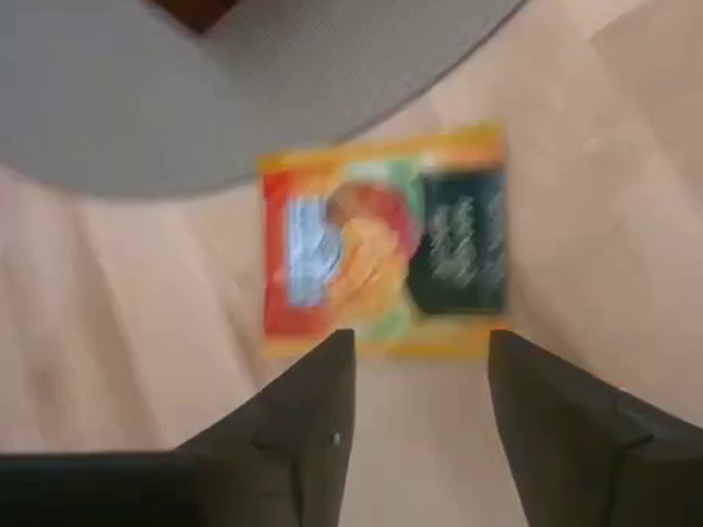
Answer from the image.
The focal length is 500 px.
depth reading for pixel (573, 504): 3 inches
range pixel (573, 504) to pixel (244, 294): 5 inches
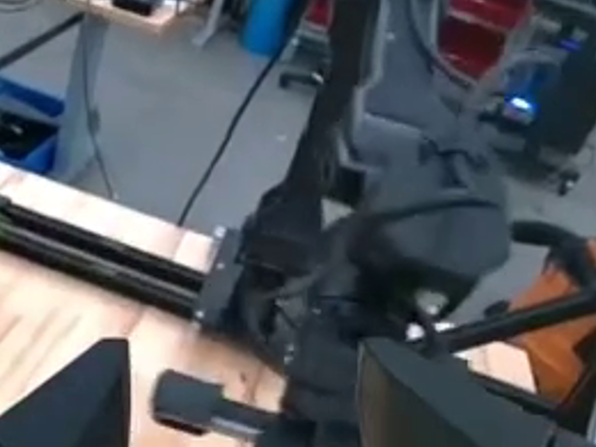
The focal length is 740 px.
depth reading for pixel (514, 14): 171 inches
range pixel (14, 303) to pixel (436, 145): 21 inches
